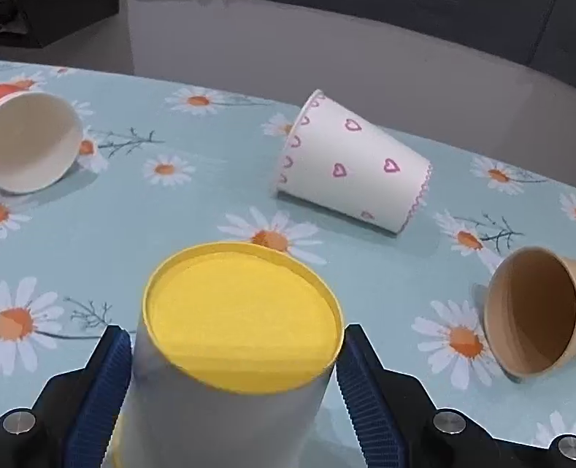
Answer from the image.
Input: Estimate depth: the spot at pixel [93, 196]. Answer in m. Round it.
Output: 0.28m.
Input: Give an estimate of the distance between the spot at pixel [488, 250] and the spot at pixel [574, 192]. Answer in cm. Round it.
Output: 21cm.
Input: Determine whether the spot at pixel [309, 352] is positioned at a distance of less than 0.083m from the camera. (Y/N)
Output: N.
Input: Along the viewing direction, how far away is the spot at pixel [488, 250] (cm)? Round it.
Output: 31cm.
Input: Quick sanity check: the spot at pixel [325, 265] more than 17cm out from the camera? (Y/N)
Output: Y.
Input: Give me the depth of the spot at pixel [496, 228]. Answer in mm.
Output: 334mm.
